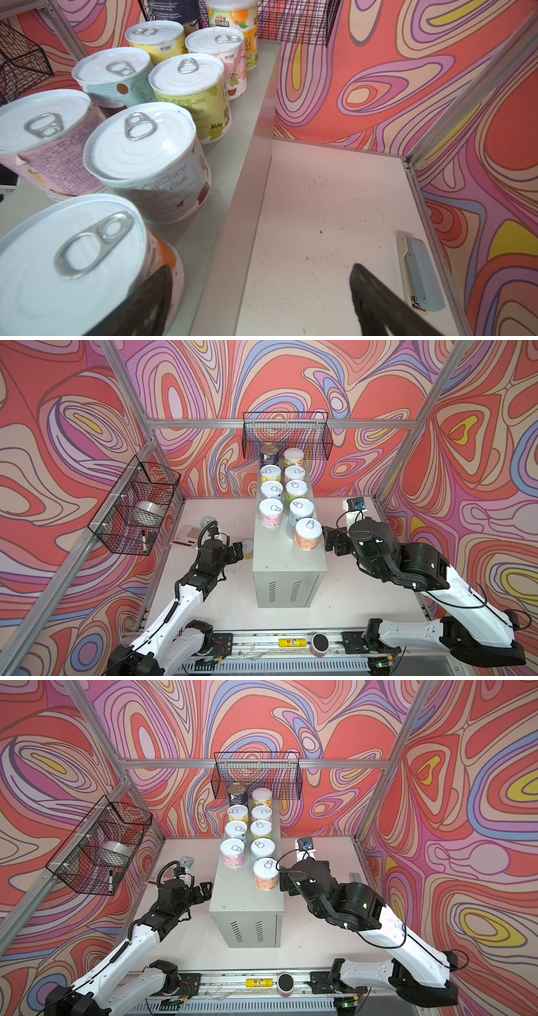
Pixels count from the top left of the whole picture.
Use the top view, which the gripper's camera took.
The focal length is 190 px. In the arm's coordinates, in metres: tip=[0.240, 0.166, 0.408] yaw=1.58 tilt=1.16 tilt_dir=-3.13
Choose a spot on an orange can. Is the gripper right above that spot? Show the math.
Orange can: pixel (72, 261)
Spot straight below the gripper: (259, 319)
Error right in the image ≈ -0.085 m
Error up in the image ≈ 0.005 m
Image right, in the arm's axes = (cos(yaw), sin(yaw)) = (cos(1.58), sin(1.58)) = (-0.009, 1.000)
Image up, in the arm's axes = (-sin(yaw), cos(yaw)) = (-1.000, -0.009)
Move = error right · image right + error up · image up = -0.085 · (-0.009, 1.000) + 0.005 · (-1.000, -0.009) = (-0.004, -0.085) m
Target = tip + move = (0.240, 0.166) + (-0.004, -0.085) = (0.236, 0.081) m
Length of the move = √((-0.004)² + (-0.085)²) = 0.085 m
Lined up (within 0.02 m)? 0.085 ≥ 0.02, so no
